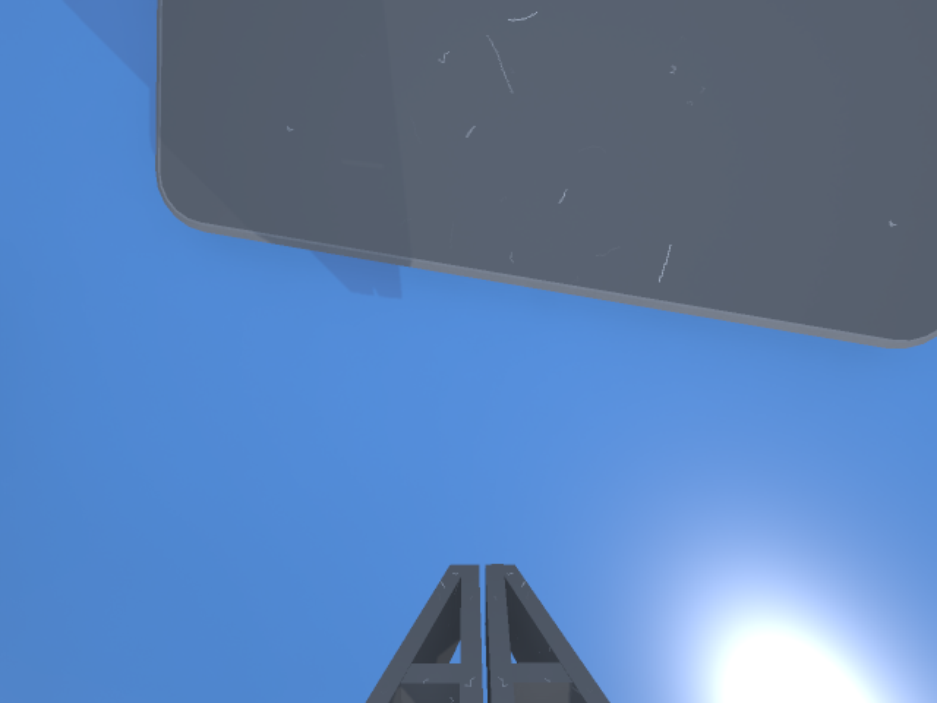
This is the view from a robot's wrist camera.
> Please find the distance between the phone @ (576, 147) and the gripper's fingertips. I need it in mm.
75 millimetres
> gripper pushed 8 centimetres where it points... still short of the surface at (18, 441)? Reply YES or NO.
NO
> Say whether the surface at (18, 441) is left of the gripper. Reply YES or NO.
YES
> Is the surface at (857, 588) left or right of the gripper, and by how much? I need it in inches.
Right: 3 inches
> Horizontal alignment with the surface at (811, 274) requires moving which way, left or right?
Right
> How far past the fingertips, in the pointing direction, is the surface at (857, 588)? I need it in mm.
28 millimetres
